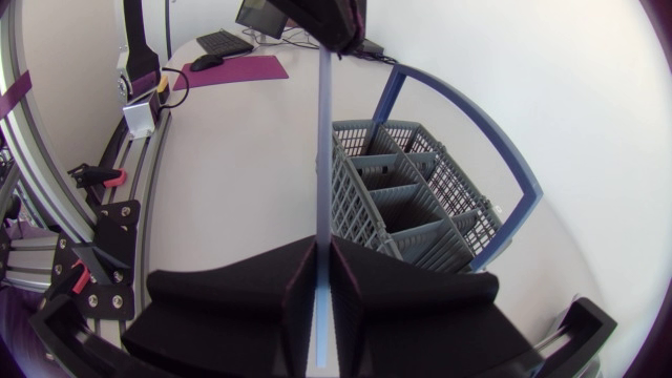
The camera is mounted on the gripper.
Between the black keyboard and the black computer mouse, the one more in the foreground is the black computer mouse.
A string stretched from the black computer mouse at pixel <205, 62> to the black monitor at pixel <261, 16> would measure 45.5 cm.
